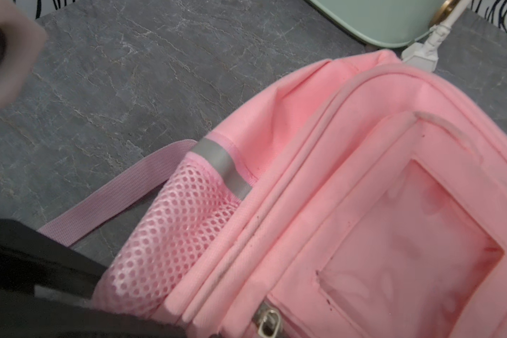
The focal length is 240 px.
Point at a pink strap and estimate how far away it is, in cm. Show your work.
Position in the image: (149, 172)
Edge pixels: (112, 179), (130, 205)
Size in the image = sqrt((130 - 112)**2 + (205 - 179)**2) = 32 px
Actual size ~ 2.9 cm
Distance = focal length * actual size / size in the image = 240 * 2.9 / 32 = 21.8 cm
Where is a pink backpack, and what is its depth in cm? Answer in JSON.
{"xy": [356, 206], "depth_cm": 11.3}
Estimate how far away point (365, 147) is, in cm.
11.8
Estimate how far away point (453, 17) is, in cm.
21.6
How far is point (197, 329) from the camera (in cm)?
8.9
